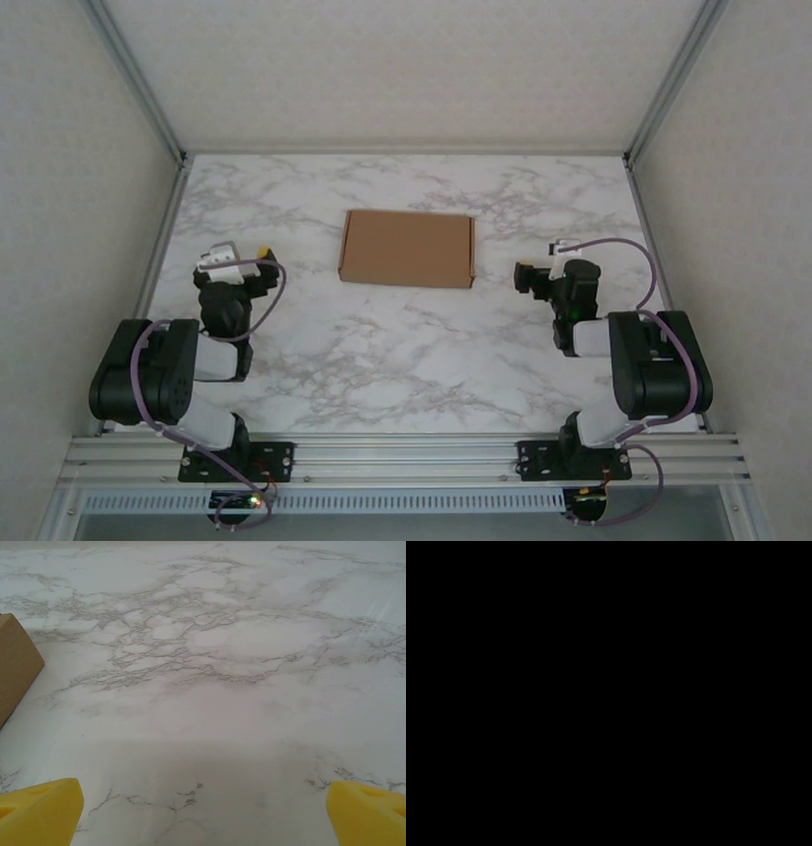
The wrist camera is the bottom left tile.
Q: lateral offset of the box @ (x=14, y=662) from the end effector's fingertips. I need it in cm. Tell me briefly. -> Just about 14.3 centimeters left.
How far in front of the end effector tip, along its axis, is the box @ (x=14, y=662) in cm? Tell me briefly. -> 10.7 centimeters forward.
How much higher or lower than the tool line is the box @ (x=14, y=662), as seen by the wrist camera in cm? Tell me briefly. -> Approximately 1.7 centimeters up.
